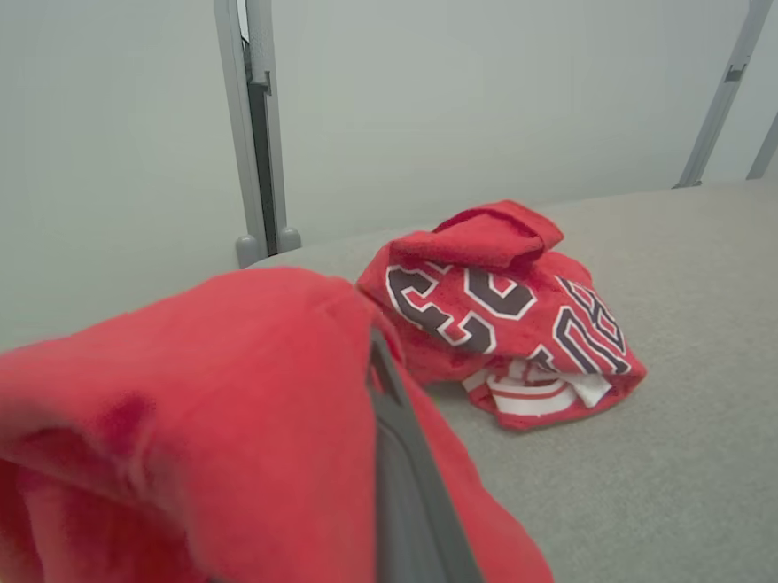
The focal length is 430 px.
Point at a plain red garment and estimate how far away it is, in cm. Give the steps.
Position in the image: (498, 313)
Endpoints: (440, 224), (559, 422)
Span in pixels = √((559 - 440)² + (422 - 224)²) = 231 px
Real span ≈ 14.2 cm
Depth = focal length × real span / span in pixels = 430 × 14.2 / 231 = 26.4 cm
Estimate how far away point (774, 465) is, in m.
0.24
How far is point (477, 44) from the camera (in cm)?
71.8
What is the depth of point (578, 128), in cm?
89.6
